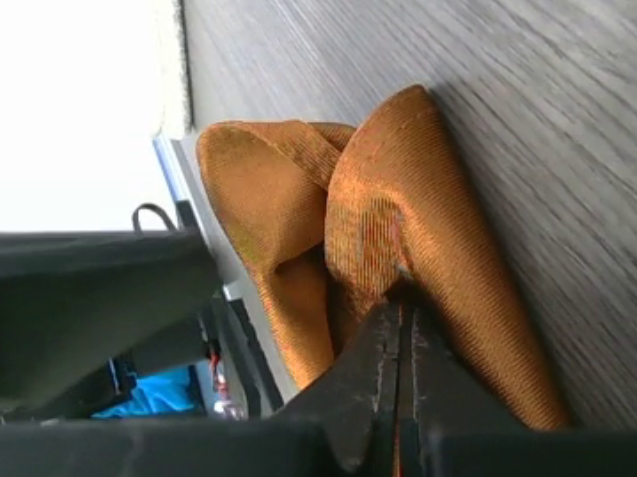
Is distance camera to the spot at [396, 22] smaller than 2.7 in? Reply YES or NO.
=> NO
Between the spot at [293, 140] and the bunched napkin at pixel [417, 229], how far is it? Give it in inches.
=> Approximately 1.5 in.
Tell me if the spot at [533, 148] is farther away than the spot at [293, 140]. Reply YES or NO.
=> NO
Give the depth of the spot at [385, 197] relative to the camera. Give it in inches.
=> 4.8 in, roughly.
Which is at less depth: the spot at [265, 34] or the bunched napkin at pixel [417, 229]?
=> Pretty sure it's the bunched napkin at pixel [417, 229].
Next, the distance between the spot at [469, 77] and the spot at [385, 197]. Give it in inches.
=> Somewhere around 1.0 in.
